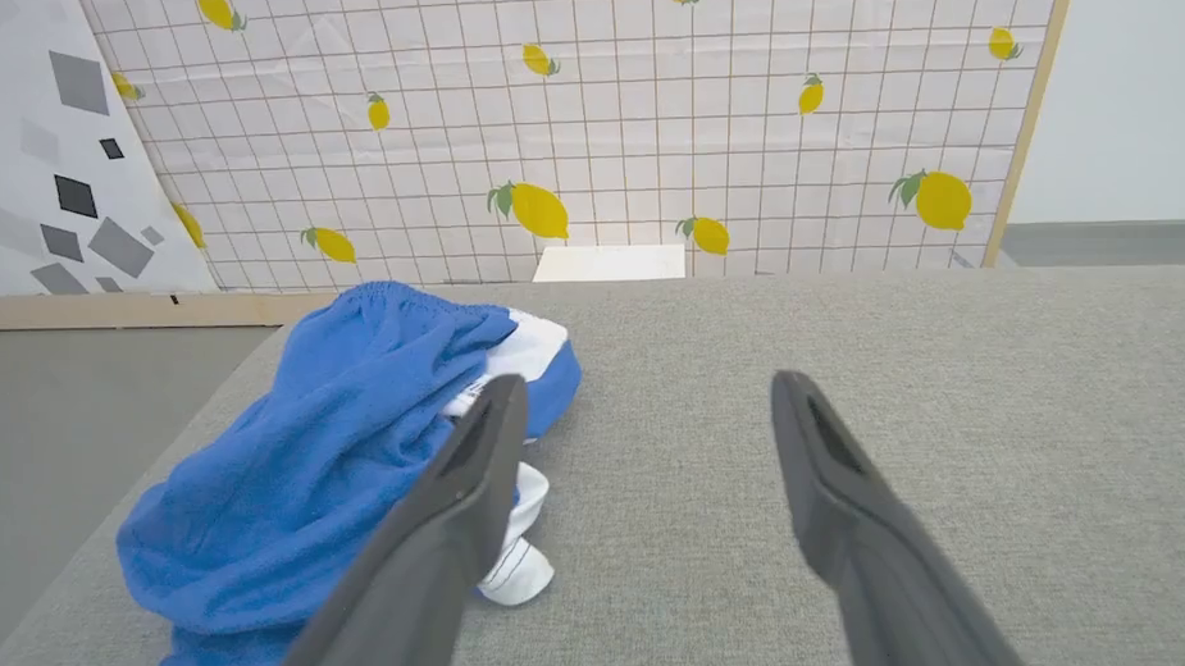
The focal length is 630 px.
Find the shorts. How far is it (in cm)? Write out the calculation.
Pixel: (318, 488)
Endpoints: (167, 621), (495, 306)
Span in pixels = √((495 - 167)² + (621 - 306)²) = 455 px
Real span ≈ 17.5 cm
Distance = focal length × real span / span in pixels = 630 × 17.5 / 455 = 24.2 cm
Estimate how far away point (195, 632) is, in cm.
20.5
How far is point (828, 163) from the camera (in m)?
0.87
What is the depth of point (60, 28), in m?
0.81
